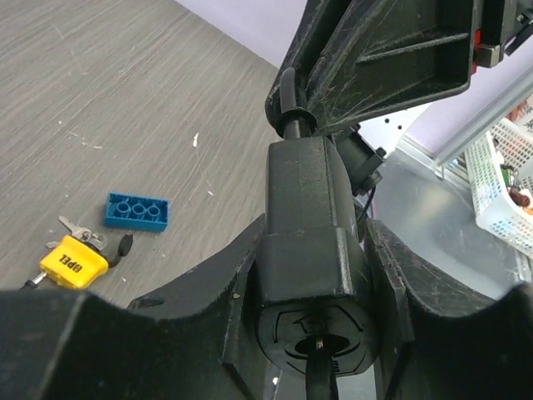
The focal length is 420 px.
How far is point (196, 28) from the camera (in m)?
0.750
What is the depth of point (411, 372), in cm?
6.8
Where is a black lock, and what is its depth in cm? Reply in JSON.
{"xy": [304, 208], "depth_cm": 10.1}
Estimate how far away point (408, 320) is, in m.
0.070
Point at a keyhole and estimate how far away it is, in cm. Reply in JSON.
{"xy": [315, 331], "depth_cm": 9.2}
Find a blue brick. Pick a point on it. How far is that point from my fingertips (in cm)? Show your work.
Where the fingertips would meet: at (317, 221), depth ≈ 14.9 cm
Blue brick: at (137, 212), depth ≈ 45.4 cm
Ahead = object depth - fingertip depth = 45.4 - 14.9 = 30.5 cm
Right of the fingertips ≈ -20.4 cm
Down from the fingertips ≈ 2.8 cm
Straight-line distance = √(ahead² + right² + down²) = √(30.5² + (-20.4)² + 2.8²) = 36.8 cm
